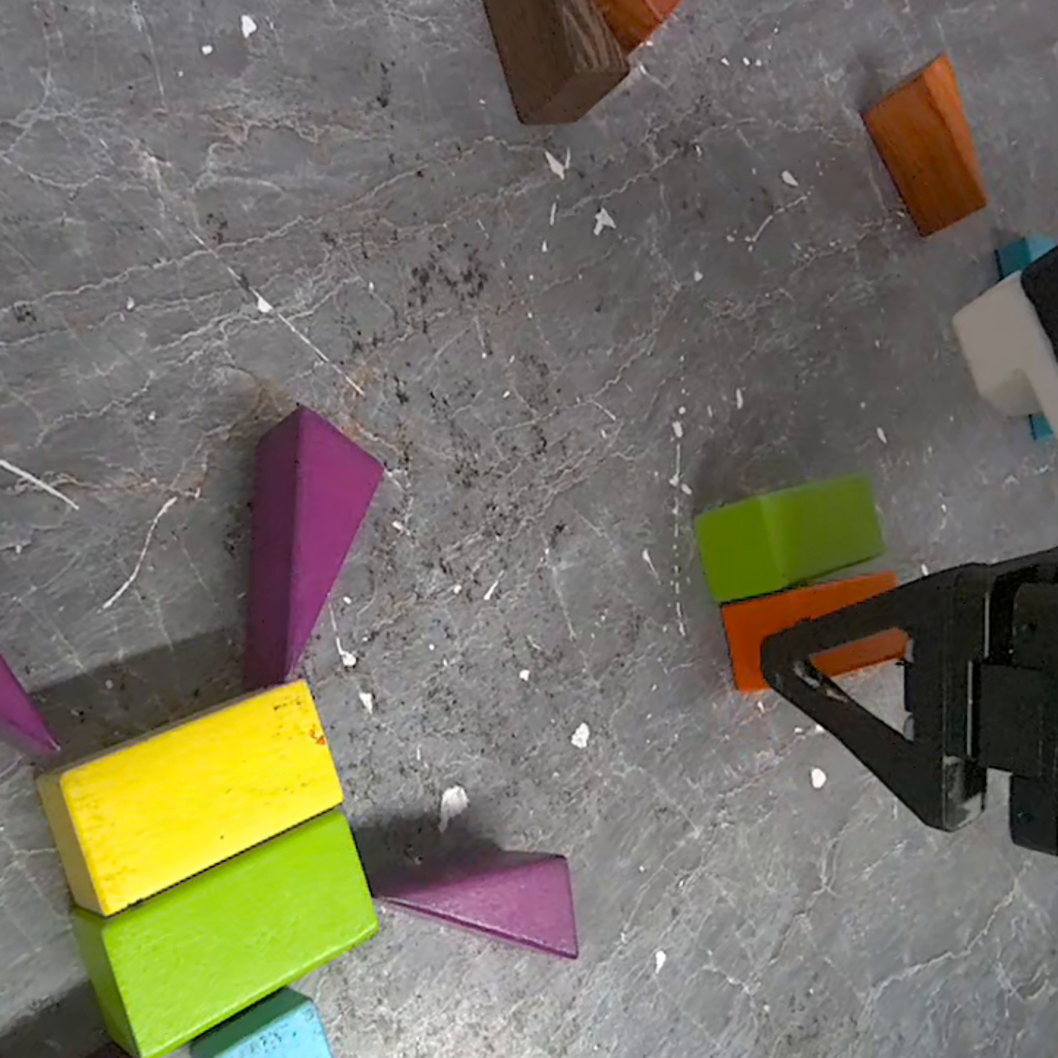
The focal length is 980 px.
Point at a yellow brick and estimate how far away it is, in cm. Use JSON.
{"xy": [157, 809], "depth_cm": 20.9}
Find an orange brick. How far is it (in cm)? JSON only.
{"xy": [762, 614], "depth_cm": 33.3}
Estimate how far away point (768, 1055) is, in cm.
32.9
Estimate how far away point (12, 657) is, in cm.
22.6
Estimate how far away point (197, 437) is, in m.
0.255
